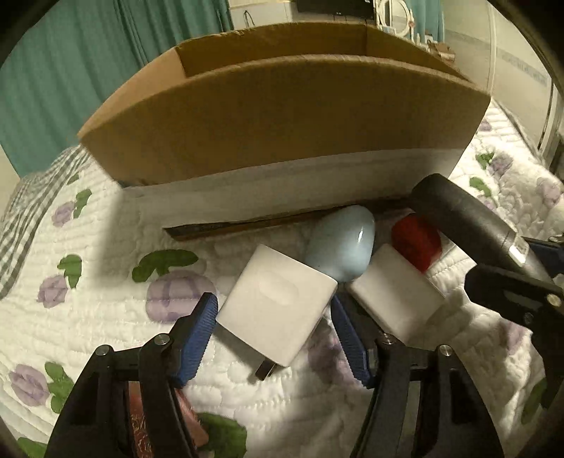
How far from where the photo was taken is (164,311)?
0.121 metres

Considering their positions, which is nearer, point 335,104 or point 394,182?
point 335,104

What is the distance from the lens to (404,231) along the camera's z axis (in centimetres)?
11.7

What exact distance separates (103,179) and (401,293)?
299 millimetres

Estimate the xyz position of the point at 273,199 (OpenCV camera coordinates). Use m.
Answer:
(0.000, -0.021, 0.106)

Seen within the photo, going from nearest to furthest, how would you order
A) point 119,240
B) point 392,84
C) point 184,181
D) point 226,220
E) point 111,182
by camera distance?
point 392,84, point 184,181, point 226,220, point 119,240, point 111,182

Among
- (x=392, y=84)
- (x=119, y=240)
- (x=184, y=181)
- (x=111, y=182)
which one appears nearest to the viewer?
(x=392, y=84)

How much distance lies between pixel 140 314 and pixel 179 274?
1.58 inches

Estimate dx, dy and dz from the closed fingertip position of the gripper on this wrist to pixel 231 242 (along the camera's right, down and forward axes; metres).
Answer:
(-0.029, -0.034, 0.019)

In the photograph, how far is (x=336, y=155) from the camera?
84 millimetres

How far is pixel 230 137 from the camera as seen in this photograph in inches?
2.85

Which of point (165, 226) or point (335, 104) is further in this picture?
point (165, 226)

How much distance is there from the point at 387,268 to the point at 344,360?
5.9 cm

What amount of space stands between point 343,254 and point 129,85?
0.162 meters

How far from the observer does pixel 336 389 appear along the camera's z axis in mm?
96

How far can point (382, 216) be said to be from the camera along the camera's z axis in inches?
5.45

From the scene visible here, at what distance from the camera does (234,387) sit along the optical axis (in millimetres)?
102

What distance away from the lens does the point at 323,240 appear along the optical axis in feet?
0.387

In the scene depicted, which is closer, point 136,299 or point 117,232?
point 136,299

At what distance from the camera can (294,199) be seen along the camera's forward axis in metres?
0.108

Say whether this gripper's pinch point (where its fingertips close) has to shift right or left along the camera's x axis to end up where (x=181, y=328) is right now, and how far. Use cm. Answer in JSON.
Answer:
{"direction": "left", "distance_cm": 4.0}

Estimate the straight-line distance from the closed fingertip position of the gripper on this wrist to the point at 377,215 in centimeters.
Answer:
9.0

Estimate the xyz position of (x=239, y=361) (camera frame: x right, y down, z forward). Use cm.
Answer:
(-1.9, 6.9, 11.0)

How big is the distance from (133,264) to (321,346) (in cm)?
14.1

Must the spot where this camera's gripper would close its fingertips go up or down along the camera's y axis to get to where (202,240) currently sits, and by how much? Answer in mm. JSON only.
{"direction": "up", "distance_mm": 36}

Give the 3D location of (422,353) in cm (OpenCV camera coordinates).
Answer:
(6.2, 4.6, 6.5)

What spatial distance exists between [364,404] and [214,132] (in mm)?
149
